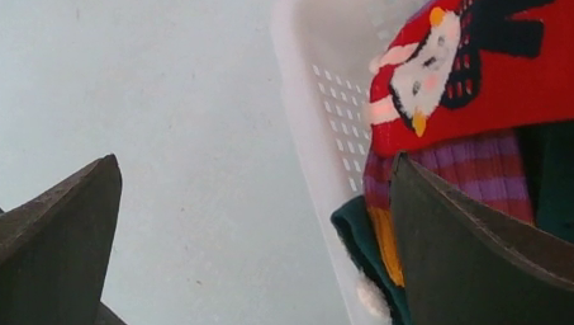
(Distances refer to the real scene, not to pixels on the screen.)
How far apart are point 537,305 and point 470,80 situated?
166 millimetres

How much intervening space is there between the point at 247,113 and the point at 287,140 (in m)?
0.036

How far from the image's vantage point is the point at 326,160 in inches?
10.23

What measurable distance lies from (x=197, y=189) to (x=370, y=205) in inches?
6.82

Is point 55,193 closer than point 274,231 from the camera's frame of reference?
Yes

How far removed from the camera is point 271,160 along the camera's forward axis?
37.9 centimetres

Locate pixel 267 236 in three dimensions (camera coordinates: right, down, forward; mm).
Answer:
(-13, 49, 372)

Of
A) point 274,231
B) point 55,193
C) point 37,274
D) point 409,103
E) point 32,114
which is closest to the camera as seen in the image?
point 37,274

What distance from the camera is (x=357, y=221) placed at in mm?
241

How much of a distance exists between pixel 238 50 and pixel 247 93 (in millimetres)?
35

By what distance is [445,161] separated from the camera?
0.864 feet

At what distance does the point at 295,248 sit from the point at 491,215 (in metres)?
0.265

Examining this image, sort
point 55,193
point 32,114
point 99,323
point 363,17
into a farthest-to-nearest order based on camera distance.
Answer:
1. point 32,114
2. point 99,323
3. point 363,17
4. point 55,193

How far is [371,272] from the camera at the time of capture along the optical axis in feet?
0.770

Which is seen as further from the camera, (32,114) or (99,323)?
(32,114)

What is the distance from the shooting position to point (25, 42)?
1.515ft

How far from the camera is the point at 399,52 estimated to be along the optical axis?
28.5 centimetres

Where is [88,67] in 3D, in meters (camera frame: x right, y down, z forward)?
(-0.164, -0.078, 0.437)

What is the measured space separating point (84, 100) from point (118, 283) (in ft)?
0.483

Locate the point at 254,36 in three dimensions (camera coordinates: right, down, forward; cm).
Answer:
(-2.5, -9.3, 39.7)

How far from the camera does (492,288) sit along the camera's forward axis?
0.292 ft

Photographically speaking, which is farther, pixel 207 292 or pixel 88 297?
pixel 207 292

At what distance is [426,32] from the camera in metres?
0.276
